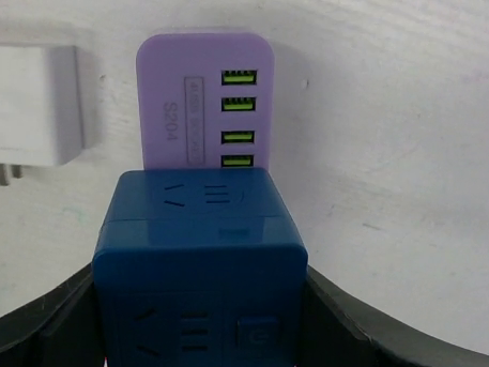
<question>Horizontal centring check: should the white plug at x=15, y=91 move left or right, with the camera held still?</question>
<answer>Right</answer>
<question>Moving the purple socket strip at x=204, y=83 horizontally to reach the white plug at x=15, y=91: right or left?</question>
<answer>Left</answer>
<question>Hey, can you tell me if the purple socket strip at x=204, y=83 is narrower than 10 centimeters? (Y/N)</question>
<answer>Y</answer>
